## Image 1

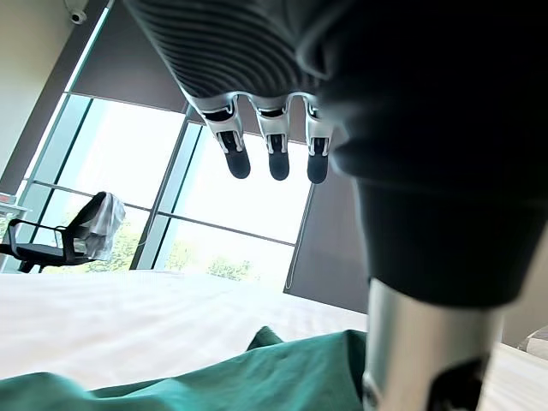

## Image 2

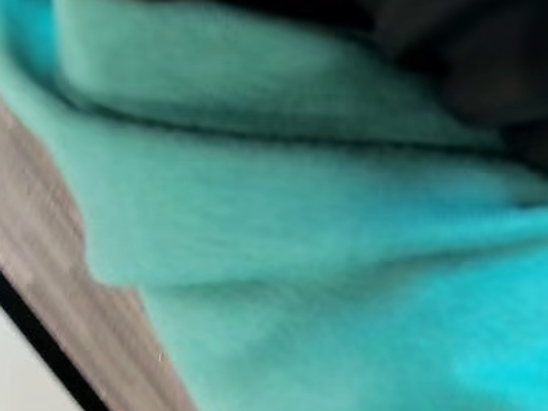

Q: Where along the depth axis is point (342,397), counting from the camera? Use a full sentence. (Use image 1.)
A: The image puts point (342,397) at a depth of 169 mm.
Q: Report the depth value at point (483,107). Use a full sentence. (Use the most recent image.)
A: Point (483,107) lies at roughly 63 mm from the camera.
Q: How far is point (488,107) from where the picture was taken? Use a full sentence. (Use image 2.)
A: Point (488,107) is at a depth of 63 mm.
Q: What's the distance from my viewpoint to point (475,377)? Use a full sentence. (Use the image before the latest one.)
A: The estimated depth of point (475,377) from the camera is 71 mm.
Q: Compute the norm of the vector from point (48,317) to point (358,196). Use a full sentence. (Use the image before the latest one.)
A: The real-world distance between point (48,317) and point (358,196) is approximately 397 mm.
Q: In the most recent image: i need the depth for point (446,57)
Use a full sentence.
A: The distance from the camera to point (446,57) is 64 mm.
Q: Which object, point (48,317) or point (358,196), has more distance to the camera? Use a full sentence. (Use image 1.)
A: Between point (48,317) and point (358,196), the more distant from the lens is point (48,317).
